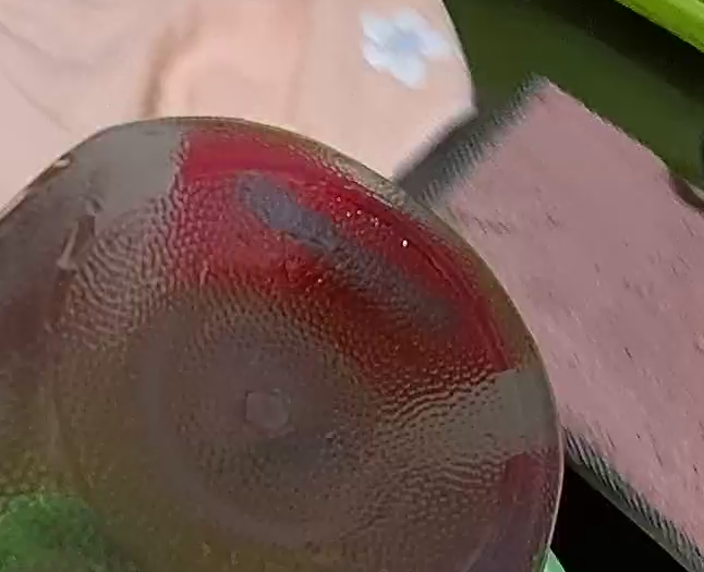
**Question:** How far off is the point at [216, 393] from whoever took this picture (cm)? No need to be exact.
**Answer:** 7 cm

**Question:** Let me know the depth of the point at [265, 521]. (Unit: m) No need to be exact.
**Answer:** 0.07 m

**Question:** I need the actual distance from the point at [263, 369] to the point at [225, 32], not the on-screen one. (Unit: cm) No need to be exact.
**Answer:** 27 cm

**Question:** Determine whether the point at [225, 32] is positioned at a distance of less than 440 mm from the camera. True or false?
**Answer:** True

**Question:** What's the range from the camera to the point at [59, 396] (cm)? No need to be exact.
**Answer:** 6 cm

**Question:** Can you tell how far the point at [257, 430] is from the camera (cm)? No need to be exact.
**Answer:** 7 cm

